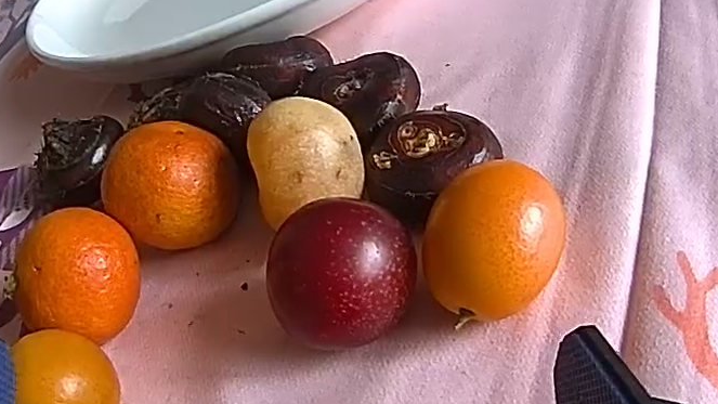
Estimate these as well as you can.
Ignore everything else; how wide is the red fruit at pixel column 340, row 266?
3.7cm
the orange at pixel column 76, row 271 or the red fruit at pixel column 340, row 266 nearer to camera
the red fruit
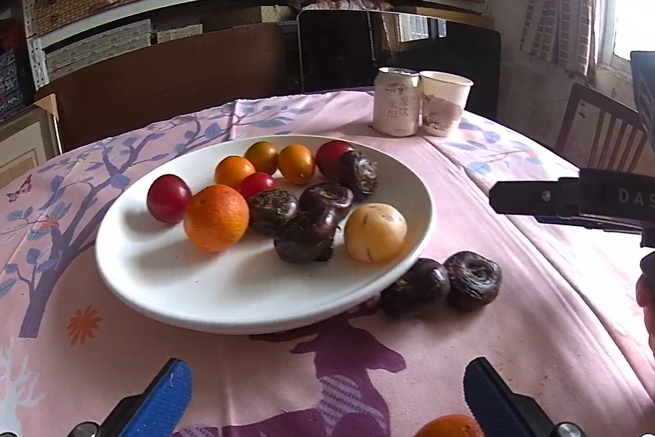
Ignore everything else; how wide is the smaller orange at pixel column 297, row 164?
3.3cm
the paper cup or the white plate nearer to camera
the white plate
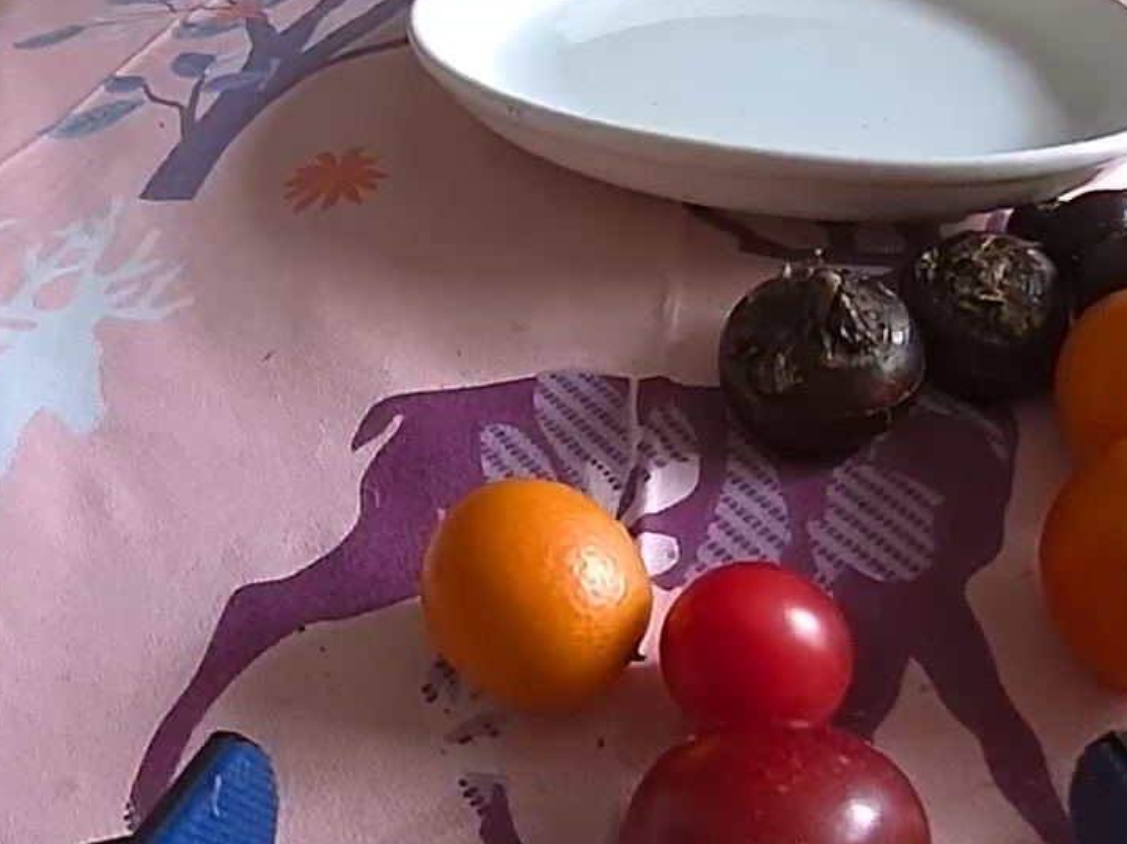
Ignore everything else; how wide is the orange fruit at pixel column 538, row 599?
3.5cm
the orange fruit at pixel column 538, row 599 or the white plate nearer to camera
the orange fruit
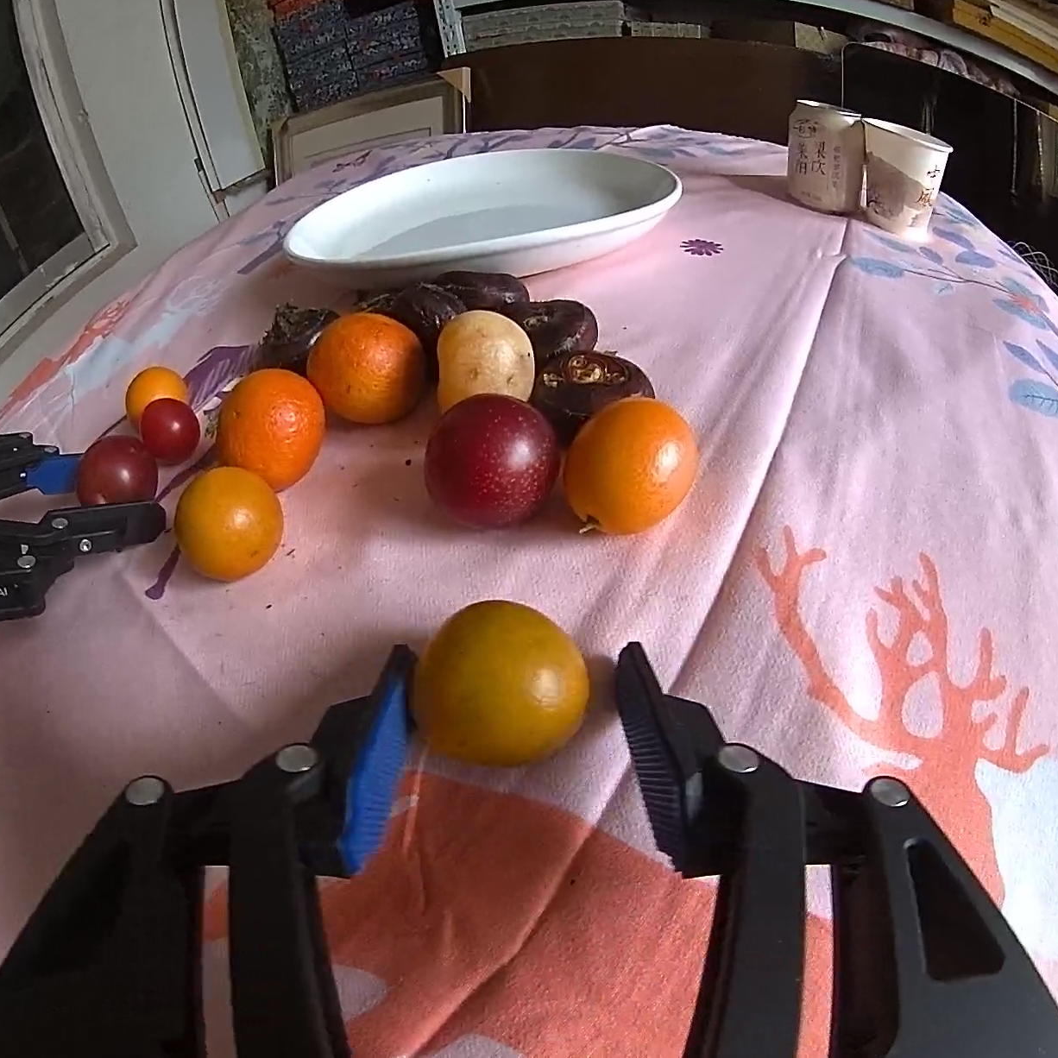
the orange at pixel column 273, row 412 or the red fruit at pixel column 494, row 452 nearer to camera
the red fruit
